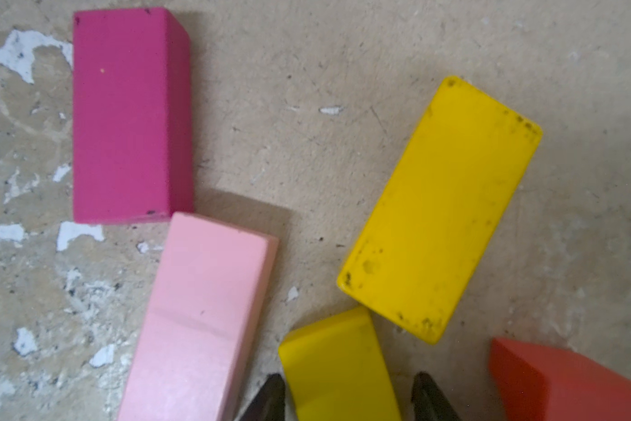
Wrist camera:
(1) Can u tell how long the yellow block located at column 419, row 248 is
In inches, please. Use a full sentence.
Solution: Based on the photo, the length of the yellow block located at column 419, row 248 is estimated at 2.3 inches.
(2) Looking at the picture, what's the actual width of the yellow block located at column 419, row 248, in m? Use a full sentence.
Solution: A grasp on the yellow block located at column 419, row 248 requires a jaw opening of about 0.028 metres.
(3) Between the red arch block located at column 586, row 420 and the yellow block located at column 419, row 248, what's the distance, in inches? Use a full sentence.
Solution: The red arch block located at column 586, row 420 and the yellow block located at column 419, row 248 sit about 2.2 inches from each other.
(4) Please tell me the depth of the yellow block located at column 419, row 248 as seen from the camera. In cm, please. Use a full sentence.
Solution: In this image, the depth of the yellow block located at column 419, row 248 is roughly 7.5 centimetres.
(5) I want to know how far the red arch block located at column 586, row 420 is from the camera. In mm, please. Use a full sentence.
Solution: Seen from the camera, the red arch block located at column 586, row 420 lies at a depth of 74 millimetres.
